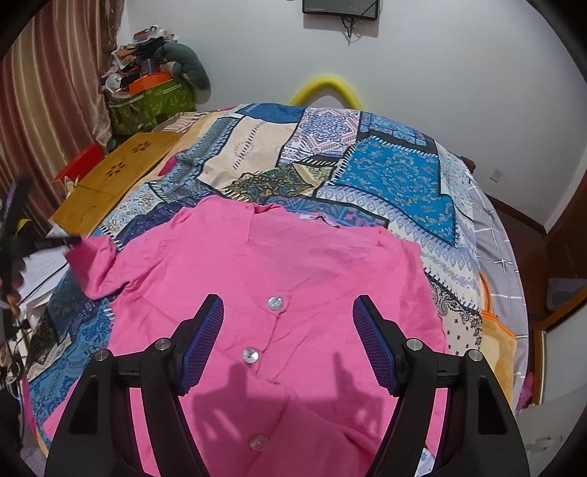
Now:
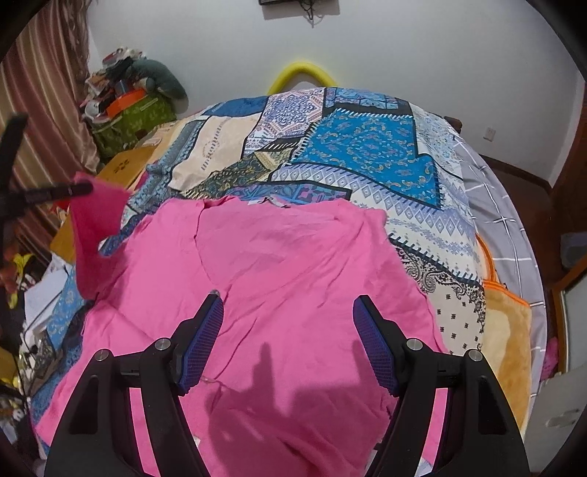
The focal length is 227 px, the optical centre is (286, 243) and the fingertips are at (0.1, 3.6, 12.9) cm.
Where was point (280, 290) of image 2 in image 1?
[335, 302]
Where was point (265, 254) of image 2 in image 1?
[322, 269]
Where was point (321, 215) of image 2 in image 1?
[368, 240]
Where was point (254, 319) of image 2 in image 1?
[310, 327]
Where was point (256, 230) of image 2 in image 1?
[313, 245]
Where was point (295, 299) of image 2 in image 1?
[347, 311]
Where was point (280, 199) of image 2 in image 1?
[329, 218]
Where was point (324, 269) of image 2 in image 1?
[372, 288]
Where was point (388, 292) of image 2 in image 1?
[418, 313]
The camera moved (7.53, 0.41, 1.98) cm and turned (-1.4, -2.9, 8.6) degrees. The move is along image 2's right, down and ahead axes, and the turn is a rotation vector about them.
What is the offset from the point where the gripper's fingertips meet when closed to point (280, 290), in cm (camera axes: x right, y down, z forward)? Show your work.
In image 1: (335, 302)
Lens distortion: small
With the camera's turn undone = (335, 302) rotated by (1.4, 2.9, -8.6) degrees = (355, 288)
Parallax in x = 355 - 280 = 75 px
Pixels from centre = 355 - 286 = 69 px
Depth = (focal length * move right - pixels from centre * move ahead) / parallax = (227 * 7.53 - 69 * 1.98) / 75 = (1709.31 - 136.62) / 75 = 1572.69 / 75 = 21.0 cm
Right of the camera = (x - centre x) * depth / focal length = (280 - 286) * 21.0 / 227 = -0.6 cm
Down from the camera = (y - centre y) * depth / focal length = (290 - 243) * 21.0 / 227 = 4.3 cm
Offset = (right, down, depth) - fingertips = (-0.6, 4.3, 21.0) - (0.1, 3.6, 12.9) = (-0.7, 0.7, 8.1) cm
Would closing now pinch that exact spot? no
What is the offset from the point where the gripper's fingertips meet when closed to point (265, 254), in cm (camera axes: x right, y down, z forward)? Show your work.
In image 1: (322, 269)
Lens distortion: small
With the camera's turn undone = (322, 269) rotated by (1.4, 2.9, -8.6) degrees = (337, 257)
Parallax in x = 337 - 265 = 72 px
Pixels from centre = 337 - 286 = 51 px
Depth = (focal length * move right - pixels from centre * move ahead) / parallax = (227 * 7.53 - 51 * 1.98) / 72 = (1709.31 - 100.98) / 72 = 1608.33 / 72 = 22.3 cm
Right of the camera = (x - centre x) * depth / focal length = (265 - 286) * 22.3 / 227 = -2.1 cm
Down from the camera = (y - centre y) * depth / focal length = (254 - 243) * 22.3 / 227 = 1.1 cm
Offset = (right, down, depth) - fingertips = (-2.1, 1.1, 22.3) - (0.1, 3.6, 12.9) = (-2.2, -2.5, 9.4) cm
Would closing now pinch that exact spot? no
